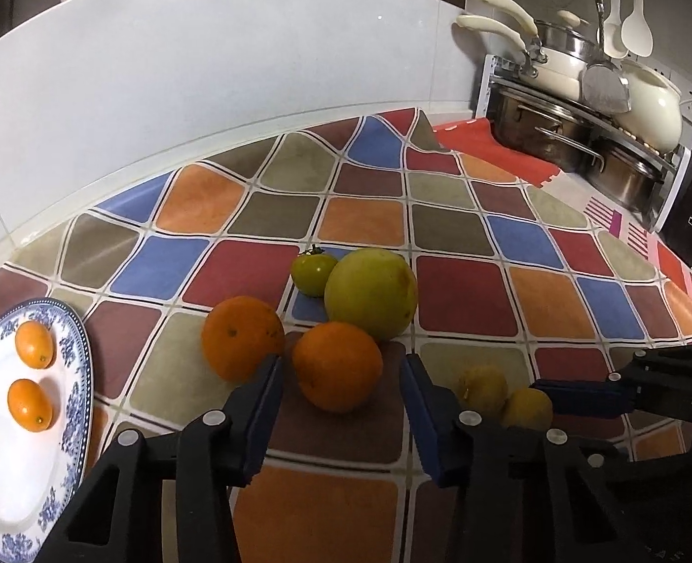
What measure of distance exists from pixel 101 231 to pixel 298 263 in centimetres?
18.5

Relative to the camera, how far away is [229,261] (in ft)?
0.680

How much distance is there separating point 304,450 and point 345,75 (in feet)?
1.221

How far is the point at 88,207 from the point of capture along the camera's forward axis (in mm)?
188

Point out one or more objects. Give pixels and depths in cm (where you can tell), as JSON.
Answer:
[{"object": "white tiled wall", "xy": [197, 72], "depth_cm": 20.4}, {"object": "green tomato", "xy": [314, 272], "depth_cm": 17.2}, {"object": "large yellow-green fruit", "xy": [370, 294], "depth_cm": 13.6}, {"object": "orange", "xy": [338, 366], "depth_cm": 11.6}, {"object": "blue-rimmed plate", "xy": [76, 343]}, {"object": "red mat", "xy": [493, 151], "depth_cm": 41.1}]

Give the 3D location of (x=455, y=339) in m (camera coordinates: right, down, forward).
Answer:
(0.064, 0.033, 0.165)

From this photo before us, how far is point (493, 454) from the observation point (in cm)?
6.0

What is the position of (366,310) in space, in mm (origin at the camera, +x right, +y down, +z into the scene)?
(9, 13, 137)

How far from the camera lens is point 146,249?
21.6 centimetres

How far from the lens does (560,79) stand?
324 mm

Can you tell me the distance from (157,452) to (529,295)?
232 mm

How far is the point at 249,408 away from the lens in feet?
0.271

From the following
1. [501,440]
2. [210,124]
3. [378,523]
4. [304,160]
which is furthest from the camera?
[304,160]

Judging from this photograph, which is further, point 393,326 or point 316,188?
point 316,188

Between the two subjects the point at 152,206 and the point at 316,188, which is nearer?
the point at 152,206

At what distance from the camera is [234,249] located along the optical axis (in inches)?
8.52

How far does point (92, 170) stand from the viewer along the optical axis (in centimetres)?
18.8

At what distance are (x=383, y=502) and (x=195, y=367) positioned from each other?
0.380 ft
